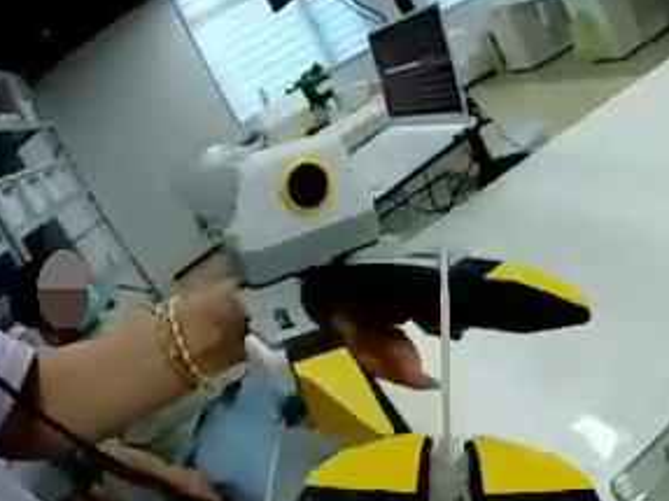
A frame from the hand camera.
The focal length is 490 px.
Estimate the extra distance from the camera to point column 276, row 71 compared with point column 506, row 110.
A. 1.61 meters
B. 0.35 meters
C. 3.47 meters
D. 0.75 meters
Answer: D.
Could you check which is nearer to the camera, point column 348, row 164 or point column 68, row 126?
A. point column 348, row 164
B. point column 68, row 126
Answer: A.
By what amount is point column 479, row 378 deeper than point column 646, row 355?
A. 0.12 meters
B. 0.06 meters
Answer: A.
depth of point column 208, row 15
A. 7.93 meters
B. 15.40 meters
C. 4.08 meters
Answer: C.
